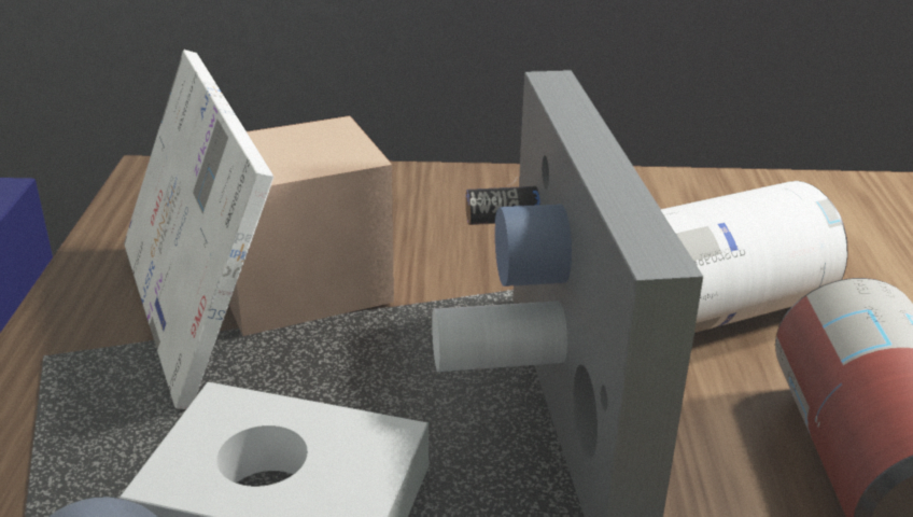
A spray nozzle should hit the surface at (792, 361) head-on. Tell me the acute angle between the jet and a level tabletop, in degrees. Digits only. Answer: 6
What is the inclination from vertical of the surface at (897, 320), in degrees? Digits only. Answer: 82
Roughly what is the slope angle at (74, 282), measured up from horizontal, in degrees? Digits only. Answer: 0
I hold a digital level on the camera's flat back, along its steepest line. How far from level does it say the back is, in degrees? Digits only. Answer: 59
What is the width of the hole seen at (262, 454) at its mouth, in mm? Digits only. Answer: 37
